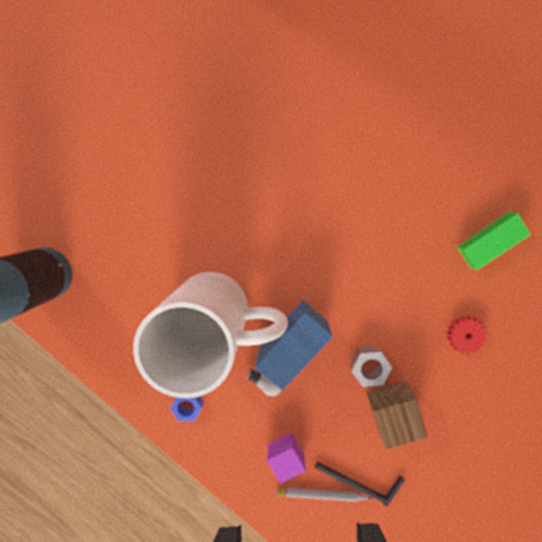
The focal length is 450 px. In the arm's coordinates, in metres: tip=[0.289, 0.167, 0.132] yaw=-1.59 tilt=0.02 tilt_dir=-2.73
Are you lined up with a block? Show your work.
Block: pixel (294, 346)
Going straight down, the gripper lands at: (291, 329)
Offset right in the picture ≈ 0.002 m
Offset up in the picture ≈ -0.014 m
Picture right, in the arm's axes = (cos(yaw), sin(yaw)) = (cos(-1.59), sin(-1.59)) = (-0.019, -1.000)
Picture up, in the arm's axes = (-sin(yaw), cos(yaw)) = (1.000, -0.019)
Move = offset right × picture right + offset up × picture up = 0.002 × (-0.019, -1.000) + (-0.014) × (1.000, -0.019) = (-0.014, -0.002) m
New position = tip + move = (0.289, 0.167) + (-0.014, -0.002) = (0.275, 0.165) m
Length of the move = √((-0.014)² + (-0.002)²) = 0.014 m
Lined up (within 0.02 m)? 0.014 < 0.02, so yes
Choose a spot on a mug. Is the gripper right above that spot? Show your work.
Mug: pixel (195, 339)
Going straight down, the gripper lands at: (291, 329)
Offset right in the picture ≈ -0.088 m
Offset up in the picture ≈ -0.019 m
Picture right, in the arm's axes = (cos(yaw), sin(yaw)) = (cos(-1.59), sin(-1.59)) = (-0.019, -1.000)
Picture up, in the arm's axes = (-sin(yaw), cos(yaw)) = (1.000, -0.019)
Move = offset right × picture right + offset up × picture up = -0.088 × (-0.019, -1.000) + (-0.019) × (1.000, -0.019) = (-0.017, 0.088) m
New position = tip + move = (0.289, 0.167) + (-0.017, 0.088) = (0.272, 0.255) m
Length of the move = √((-0.017)² + 0.088²) = 0.090 m
Lined up (within 0.02 m)? 0.090 ≥ 0.02, so no
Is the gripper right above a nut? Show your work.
Nut: pixel (375, 375)
Going straight down, the gripper lands at: (291, 329)
Offset right in the picture ≈ 0.078 m
Offset up in the picture ≈ -0.058 m
Picture right, in the arm's axes = (cos(yaw), sin(yaw)) = (cos(-1.59), sin(-1.59)) = (-0.019, -1.000)
Picture up, in the arm's axes = (-sin(yaw), cos(yaw)) = (1.000, -0.019)
Move = offset right × picture right + offset up × picture up = 0.078 × (-0.019, -1.000) + (-0.058) × (1.000, -0.019) = (-0.059, -0.077) m
New position = tip + move = (0.289, 0.167) + (-0.059, -0.077) = (0.230, 0.090) m
Length of the move = √((-0.059)² + (-0.077)²) = 0.097 m
Lined up (within 0.02 m)? 0.097 ≥ 0.02, so no
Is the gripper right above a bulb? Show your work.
Bulb: pixel (262, 383)
Going straight down, the gripper lands at: (291, 329)
Offset right in the picture ≈ -0.028 m
Offset up in the picture ≈ -0.060 m
Picture right, in the arm's axes = (cos(yaw), sin(yaw)) = (cos(-1.59), sin(-1.59)) = (-0.019, -1.000)
Picture up, in the arm's axes = (-sin(yaw), cos(yaw)) = (1.000, -0.019)
Move = offset right × picture right + offset up × picture up = -0.028 × (-0.019, -1.000) + (-0.060) × (1.000, -0.019) = (-0.059, 0.029) m
New position = tip + move = (0.289, 0.167) + (-0.059, 0.029) = (0.230, 0.196) m
Length of the move = √((-0.059)² + 0.029²) = 0.066 m
Lined up (within 0.02 m)? 0.066 ≥ 0.02, so no
